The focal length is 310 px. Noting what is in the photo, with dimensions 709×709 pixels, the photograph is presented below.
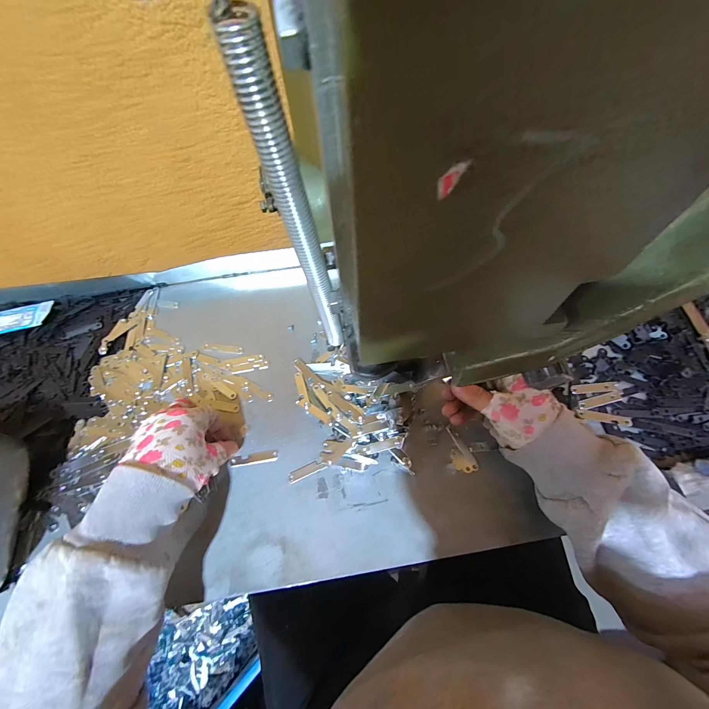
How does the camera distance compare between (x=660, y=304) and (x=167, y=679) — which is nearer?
(x=660, y=304)

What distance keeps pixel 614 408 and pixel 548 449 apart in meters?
0.161

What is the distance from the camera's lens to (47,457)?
34.8 cm

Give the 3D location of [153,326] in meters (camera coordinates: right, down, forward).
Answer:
(-0.280, -0.040, 0.426)

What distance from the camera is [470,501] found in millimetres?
320

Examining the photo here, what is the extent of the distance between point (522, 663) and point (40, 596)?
1.104ft

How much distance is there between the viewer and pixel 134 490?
232mm

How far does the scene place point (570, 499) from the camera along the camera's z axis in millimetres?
260

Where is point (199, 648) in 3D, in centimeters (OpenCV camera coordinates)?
(-34.6, 65.5, 68.3)

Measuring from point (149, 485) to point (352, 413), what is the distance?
0.196m

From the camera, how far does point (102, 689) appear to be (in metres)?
0.190

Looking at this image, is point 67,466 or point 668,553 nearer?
point 668,553

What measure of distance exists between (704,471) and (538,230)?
0.374 metres

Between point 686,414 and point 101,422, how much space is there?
0.672 metres

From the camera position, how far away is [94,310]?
43.4 cm

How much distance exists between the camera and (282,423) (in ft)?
1.193

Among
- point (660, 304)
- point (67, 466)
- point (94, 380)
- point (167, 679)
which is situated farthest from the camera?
point (167, 679)

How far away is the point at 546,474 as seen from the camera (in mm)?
270

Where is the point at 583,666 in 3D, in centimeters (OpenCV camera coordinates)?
(16.7, 22.7, 22.3)

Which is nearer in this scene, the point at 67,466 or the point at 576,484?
the point at 576,484

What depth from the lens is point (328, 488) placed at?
13.03 inches

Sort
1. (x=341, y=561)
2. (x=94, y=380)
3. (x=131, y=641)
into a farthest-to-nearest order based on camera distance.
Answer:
(x=94, y=380) > (x=341, y=561) > (x=131, y=641)

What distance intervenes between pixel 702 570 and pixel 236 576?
38.4cm
